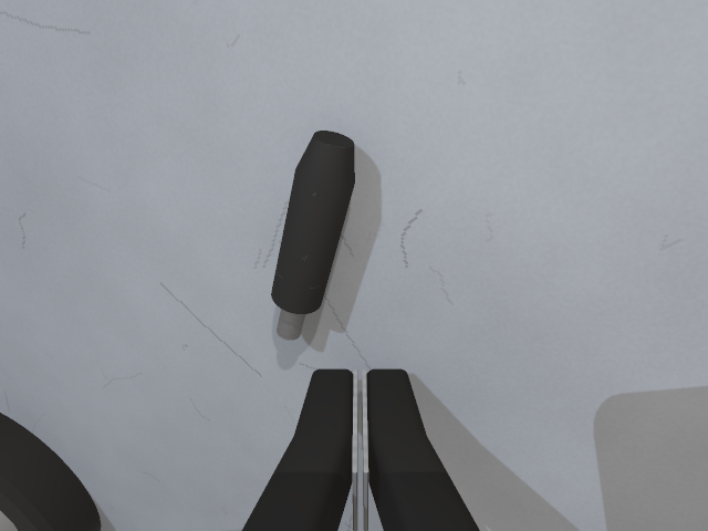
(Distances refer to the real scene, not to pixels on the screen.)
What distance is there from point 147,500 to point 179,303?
0.11 m

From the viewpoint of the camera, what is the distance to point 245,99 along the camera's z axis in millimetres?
89

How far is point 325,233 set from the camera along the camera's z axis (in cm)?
8.6

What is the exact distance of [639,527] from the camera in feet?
0.34

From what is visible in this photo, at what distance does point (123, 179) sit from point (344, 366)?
6.7cm

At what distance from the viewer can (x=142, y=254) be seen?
0.390 feet

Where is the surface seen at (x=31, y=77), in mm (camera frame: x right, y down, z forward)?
(-71, -41, 105)

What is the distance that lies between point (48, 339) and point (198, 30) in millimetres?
117

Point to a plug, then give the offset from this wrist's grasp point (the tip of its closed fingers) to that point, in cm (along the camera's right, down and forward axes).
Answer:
(312, 228), offset (-0.9, -3.6, -2.1)

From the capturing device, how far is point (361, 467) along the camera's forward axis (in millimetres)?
128

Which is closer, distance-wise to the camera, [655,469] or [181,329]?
[655,469]

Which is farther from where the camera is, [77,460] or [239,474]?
[77,460]

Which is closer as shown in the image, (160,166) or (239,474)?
(160,166)

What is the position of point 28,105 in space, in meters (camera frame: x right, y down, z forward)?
(-0.075, -0.037, 0.109)

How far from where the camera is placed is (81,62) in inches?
3.86

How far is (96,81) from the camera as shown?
0.10 metres

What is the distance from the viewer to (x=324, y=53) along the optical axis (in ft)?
0.26

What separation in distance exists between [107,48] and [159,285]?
0.06m
